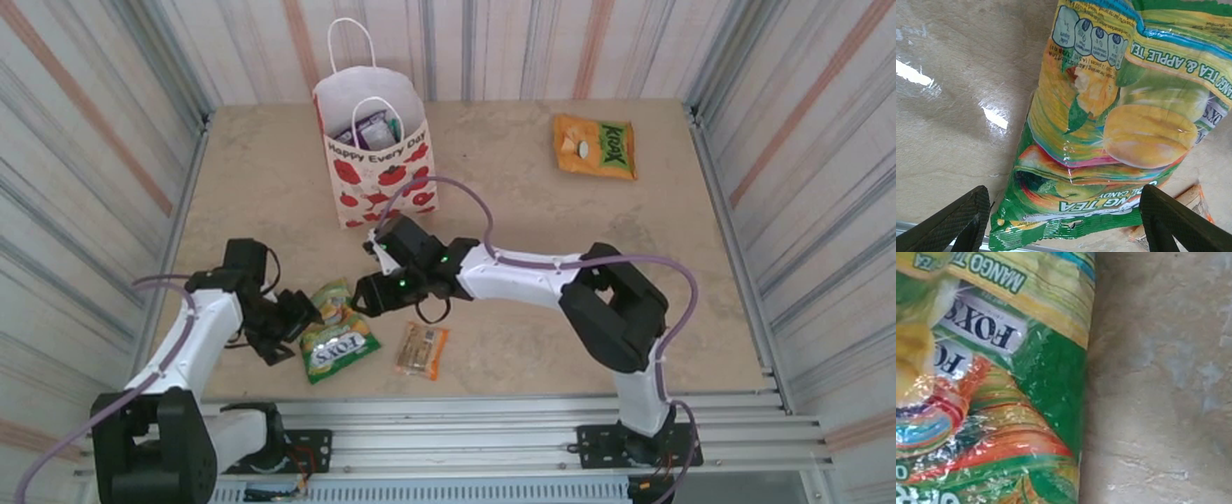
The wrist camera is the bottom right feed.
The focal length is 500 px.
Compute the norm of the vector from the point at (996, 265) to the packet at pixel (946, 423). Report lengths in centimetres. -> approx. 4.7 centimetres
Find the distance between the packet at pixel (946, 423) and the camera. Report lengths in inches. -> approx. 5.7 inches
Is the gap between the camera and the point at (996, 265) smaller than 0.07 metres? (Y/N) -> N
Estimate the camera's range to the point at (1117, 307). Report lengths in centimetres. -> approx. 15.8 centimetres
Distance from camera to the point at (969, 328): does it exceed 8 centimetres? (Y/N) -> Y
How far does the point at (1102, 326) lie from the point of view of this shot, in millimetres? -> approx. 160 millimetres
